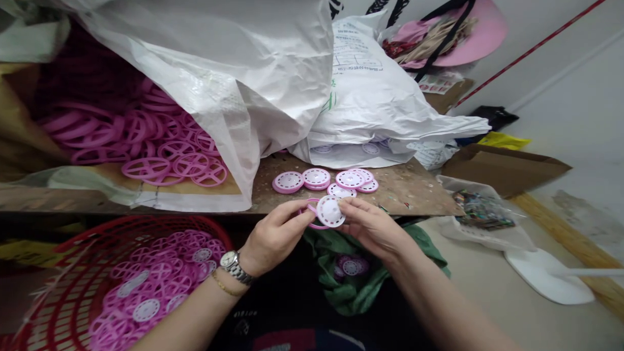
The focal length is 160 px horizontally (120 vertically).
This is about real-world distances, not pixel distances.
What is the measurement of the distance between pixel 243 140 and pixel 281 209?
125 millimetres

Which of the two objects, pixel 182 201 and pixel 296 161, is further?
pixel 296 161

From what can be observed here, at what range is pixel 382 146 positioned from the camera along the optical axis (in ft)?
1.757

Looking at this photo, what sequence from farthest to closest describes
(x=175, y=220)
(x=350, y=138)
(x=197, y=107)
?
(x=175, y=220) → (x=350, y=138) → (x=197, y=107)

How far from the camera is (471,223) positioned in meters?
1.364

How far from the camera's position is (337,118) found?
396 millimetres

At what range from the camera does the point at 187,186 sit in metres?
0.287

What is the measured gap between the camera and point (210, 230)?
62.7cm

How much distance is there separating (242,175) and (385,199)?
12.23 inches

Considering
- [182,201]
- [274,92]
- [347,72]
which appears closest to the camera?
[274,92]

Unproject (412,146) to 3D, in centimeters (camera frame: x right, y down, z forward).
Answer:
(62.2, -24.2, 105.3)

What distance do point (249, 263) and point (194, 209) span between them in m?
0.162

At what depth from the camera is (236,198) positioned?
0.313m

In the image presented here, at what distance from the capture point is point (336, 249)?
499mm

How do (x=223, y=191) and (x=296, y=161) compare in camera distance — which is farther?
(x=296, y=161)

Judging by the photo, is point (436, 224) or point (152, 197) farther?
point (436, 224)

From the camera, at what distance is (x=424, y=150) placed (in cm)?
108.1

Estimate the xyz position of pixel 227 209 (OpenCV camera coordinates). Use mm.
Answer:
(-162, 85, 295)

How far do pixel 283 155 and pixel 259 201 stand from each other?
0.634ft

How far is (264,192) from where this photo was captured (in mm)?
337

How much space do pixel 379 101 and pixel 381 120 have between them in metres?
0.063

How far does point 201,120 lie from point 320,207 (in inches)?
7.57

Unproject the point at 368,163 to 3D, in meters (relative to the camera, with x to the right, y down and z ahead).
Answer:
(0.147, -0.043, 0.438)
